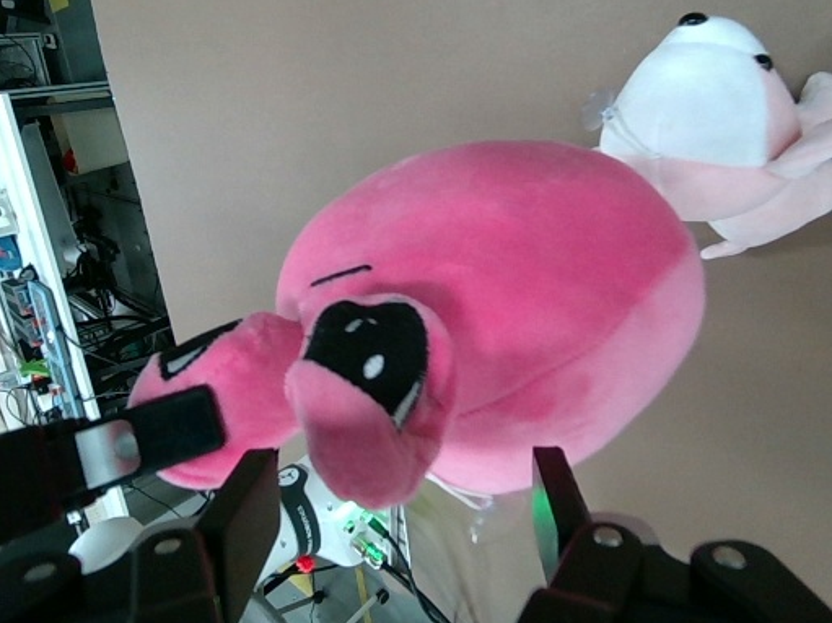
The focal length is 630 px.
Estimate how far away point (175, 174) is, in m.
1.194
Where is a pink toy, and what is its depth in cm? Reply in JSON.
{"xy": [494, 301], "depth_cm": 21.0}
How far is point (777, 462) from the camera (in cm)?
51.0
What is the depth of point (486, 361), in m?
0.208
